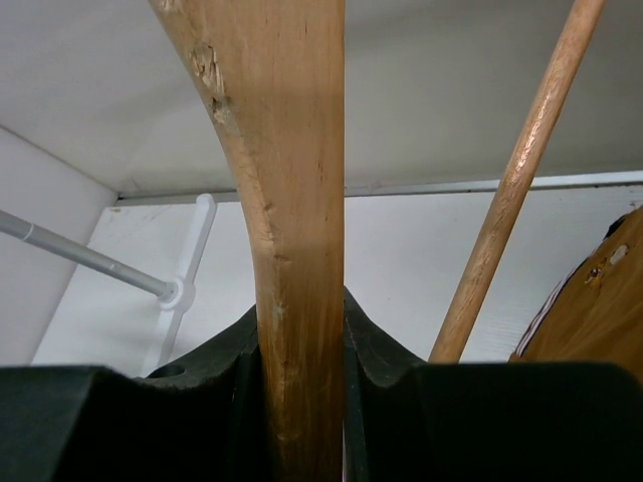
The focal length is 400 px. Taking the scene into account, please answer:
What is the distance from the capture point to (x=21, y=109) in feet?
2.21

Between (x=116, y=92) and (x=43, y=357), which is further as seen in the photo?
(x=43, y=357)

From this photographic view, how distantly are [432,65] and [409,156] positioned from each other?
0.475 ft

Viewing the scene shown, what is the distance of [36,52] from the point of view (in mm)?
513

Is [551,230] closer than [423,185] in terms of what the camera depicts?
Yes

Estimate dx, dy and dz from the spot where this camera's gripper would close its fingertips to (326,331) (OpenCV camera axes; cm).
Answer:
(0.6, 0.2, -5.3)

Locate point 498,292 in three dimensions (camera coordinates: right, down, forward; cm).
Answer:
(18.9, 5.3, 42.7)

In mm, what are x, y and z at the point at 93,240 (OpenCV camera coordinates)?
(-514, -8, 882)

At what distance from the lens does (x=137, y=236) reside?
804mm

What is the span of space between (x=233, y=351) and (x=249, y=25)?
6.5cm

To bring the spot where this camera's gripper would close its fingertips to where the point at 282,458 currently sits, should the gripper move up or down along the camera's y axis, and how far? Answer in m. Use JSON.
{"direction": "down", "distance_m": 0.034}

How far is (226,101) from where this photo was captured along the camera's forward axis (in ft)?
0.24

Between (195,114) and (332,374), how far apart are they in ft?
1.72

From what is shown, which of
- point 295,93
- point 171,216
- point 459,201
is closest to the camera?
point 295,93

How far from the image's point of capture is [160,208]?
808 millimetres

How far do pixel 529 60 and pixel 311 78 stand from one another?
1.107 feet

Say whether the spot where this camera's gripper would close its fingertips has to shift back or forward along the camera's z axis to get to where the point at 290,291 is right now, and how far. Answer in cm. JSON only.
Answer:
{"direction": "back", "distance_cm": 6.0}

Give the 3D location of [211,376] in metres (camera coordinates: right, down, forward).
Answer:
(-0.020, 0.023, 0.069)

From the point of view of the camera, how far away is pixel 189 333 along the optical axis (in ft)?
2.03

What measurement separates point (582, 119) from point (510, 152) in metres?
0.08

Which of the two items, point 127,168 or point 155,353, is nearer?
point 155,353

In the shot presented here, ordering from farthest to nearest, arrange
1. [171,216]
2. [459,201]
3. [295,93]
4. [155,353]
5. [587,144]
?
[171,216], [155,353], [459,201], [587,144], [295,93]

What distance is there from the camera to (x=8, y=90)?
627 millimetres

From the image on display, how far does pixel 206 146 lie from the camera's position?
615 millimetres

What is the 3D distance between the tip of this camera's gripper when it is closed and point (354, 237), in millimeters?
404

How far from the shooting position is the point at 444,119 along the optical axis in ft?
1.41

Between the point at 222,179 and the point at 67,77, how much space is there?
0.875 ft
